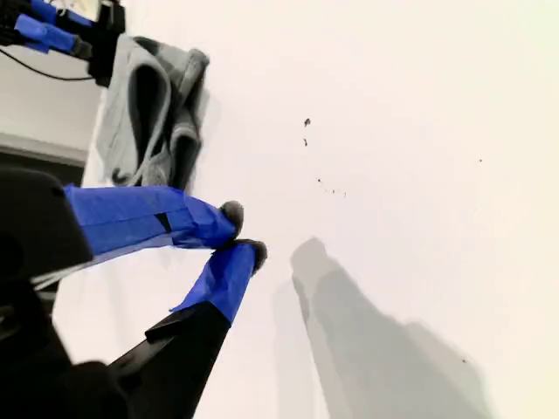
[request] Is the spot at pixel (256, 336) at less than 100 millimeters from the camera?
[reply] No
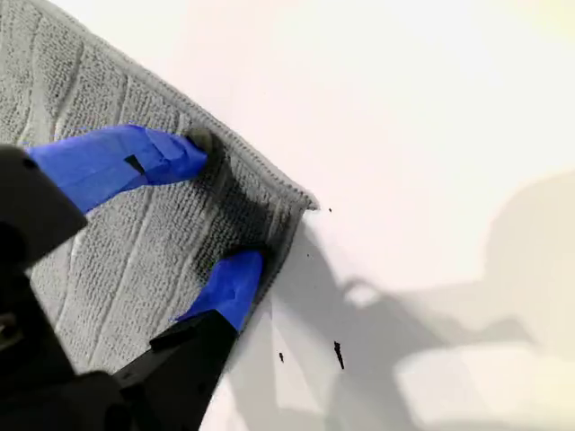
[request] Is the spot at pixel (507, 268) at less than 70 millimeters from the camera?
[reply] No
